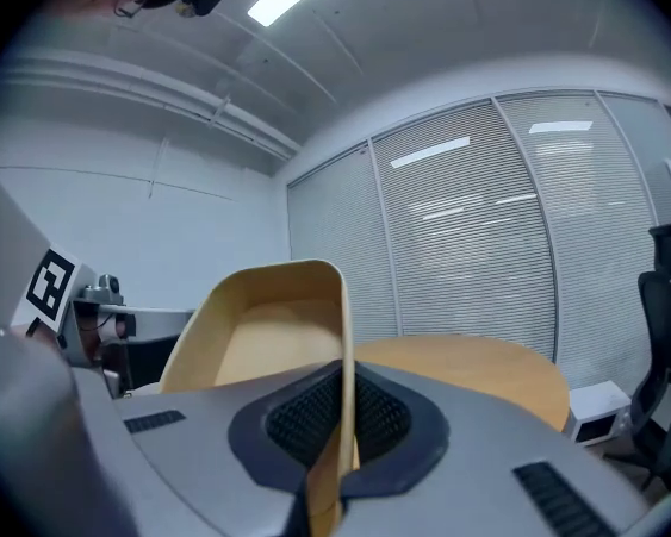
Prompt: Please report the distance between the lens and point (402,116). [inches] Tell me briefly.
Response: Seen from the camera, point (402,116) lies at a depth of 48.7 inches.

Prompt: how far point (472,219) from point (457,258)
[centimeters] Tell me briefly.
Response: The distance of point (472,219) from point (457,258) is about 28.0 centimeters.

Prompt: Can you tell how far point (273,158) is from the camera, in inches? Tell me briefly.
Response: The distance from the camera to point (273,158) is 87.4 inches.

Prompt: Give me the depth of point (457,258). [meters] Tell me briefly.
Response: In camera coordinates, point (457,258) has a depth of 1.022 meters.

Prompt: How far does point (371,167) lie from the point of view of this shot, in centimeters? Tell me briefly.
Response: The range from the camera to point (371,167) is 141.5 centimeters.

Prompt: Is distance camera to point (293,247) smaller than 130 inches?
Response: yep

